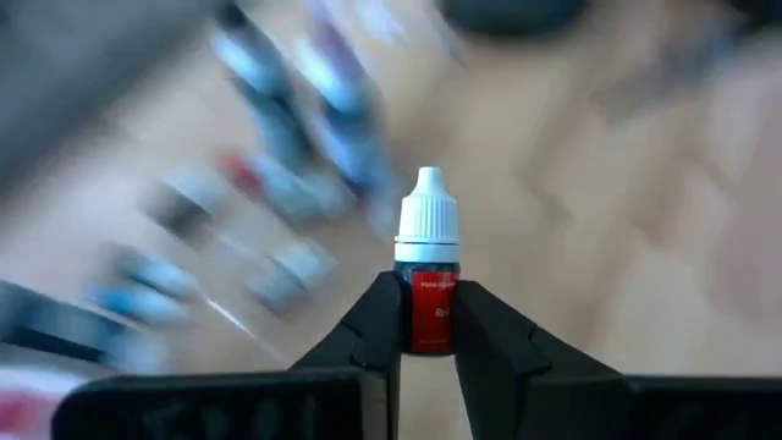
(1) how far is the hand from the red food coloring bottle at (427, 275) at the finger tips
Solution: Approx. 1.7 centimeters.
